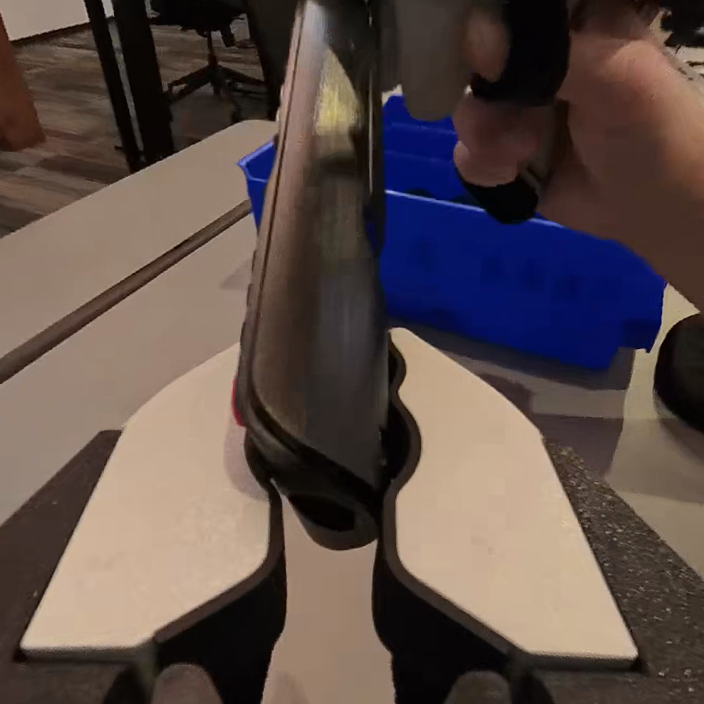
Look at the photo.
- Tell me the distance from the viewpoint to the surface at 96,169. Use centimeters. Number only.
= 255.5
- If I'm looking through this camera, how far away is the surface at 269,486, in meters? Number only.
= 0.082
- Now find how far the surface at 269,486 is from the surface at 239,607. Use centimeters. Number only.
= 1.9
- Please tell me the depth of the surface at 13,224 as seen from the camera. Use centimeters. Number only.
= 214.3
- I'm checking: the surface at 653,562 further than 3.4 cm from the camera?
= yep
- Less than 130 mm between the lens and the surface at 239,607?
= yep
